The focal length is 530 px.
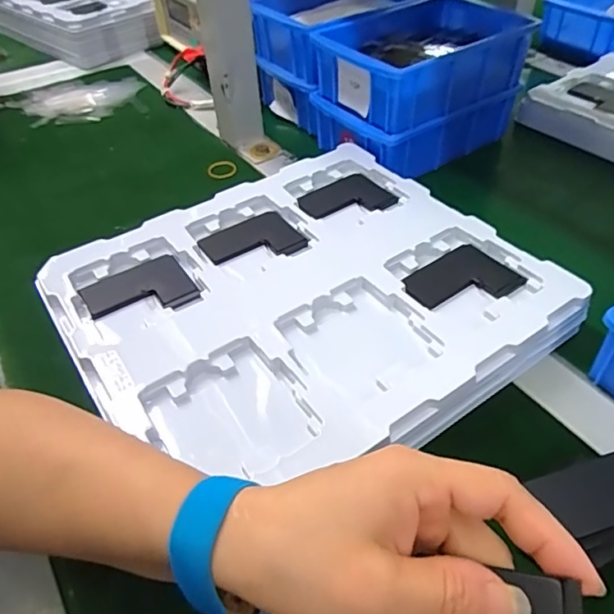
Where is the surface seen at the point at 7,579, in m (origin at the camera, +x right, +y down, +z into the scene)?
(-0.542, 0.493, 0.951)

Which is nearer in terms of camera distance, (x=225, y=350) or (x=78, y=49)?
(x=225, y=350)

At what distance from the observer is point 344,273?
0.400 meters

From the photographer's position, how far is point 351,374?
339mm

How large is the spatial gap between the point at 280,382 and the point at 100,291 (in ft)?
0.539

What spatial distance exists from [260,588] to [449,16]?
623mm

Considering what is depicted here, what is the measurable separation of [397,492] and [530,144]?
0.576 m

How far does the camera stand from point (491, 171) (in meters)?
0.663

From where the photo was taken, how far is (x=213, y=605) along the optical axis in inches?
8.07

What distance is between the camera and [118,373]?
33.7cm

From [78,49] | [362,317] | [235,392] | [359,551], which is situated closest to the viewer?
[359,551]

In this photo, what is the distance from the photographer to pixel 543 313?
359 mm

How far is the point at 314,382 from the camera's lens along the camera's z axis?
0.333 metres

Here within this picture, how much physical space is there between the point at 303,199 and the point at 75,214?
24.4 cm

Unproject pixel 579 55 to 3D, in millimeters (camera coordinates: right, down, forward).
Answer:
(391, -361, 754)

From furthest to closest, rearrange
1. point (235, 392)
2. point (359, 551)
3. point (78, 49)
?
point (78, 49) > point (235, 392) > point (359, 551)

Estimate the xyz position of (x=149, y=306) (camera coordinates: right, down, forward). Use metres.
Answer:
(-0.118, 0.000, 0.394)

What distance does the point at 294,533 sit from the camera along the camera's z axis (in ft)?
0.607

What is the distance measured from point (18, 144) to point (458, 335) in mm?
570

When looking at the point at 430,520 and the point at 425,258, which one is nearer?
the point at 430,520

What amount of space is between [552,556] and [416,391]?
144 millimetres

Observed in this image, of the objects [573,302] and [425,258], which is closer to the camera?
[573,302]

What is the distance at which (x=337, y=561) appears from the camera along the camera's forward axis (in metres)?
0.178
